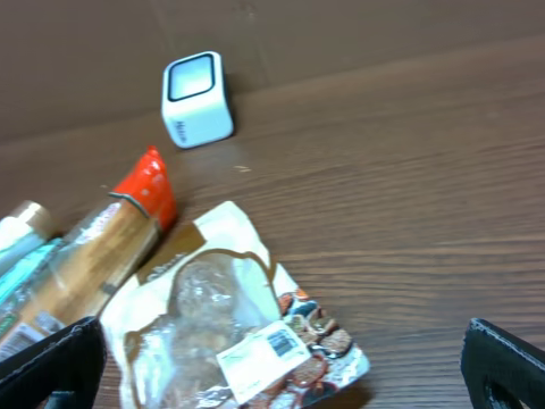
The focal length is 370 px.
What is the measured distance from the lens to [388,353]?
23.4 centimetres

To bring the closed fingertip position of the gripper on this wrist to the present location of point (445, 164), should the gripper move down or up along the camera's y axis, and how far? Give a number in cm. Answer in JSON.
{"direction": "up", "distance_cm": 7.3}

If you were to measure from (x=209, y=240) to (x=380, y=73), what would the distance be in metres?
0.365

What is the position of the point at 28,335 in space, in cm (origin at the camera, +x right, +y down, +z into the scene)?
(-18.3, 9.8, 27.9)

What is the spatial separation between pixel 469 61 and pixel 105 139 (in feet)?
1.953

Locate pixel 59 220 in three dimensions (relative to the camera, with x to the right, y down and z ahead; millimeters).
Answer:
(-281, 22, 492)

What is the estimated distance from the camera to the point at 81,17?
60.9 cm

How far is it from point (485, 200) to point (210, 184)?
0.949ft

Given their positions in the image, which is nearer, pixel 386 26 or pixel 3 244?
pixel 3 244

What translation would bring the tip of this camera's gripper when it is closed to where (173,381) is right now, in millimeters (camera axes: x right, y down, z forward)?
(-65, 77, 138)

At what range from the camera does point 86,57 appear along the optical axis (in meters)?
0.656

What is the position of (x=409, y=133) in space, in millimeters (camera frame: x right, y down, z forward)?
(150, -78, 399)

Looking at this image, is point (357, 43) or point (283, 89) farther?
point (283, 89)

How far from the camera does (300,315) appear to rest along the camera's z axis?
24.1 centimetres

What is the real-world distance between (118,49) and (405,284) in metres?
0.608

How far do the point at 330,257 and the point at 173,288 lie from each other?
0.425 ft

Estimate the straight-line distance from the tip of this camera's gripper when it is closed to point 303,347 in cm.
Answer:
13.6

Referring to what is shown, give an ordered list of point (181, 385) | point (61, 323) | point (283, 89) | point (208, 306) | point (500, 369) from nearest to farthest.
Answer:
point (500, 369) < point (181, 385) < point (208, 306) < point (61, 323) < point (283, 89)

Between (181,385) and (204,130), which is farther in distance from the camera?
(204,130)

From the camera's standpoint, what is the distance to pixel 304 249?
0.321m

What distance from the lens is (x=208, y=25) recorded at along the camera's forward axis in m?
0.574

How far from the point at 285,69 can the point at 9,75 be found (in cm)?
54.5

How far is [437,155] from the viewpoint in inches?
14.14

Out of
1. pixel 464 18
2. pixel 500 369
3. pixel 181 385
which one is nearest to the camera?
pixel 500 369

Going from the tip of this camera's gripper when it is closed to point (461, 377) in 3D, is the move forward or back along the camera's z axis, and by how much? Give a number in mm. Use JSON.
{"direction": "forward", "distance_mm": 116}

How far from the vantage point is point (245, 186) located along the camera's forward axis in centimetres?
41.9

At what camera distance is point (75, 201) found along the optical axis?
517 mm
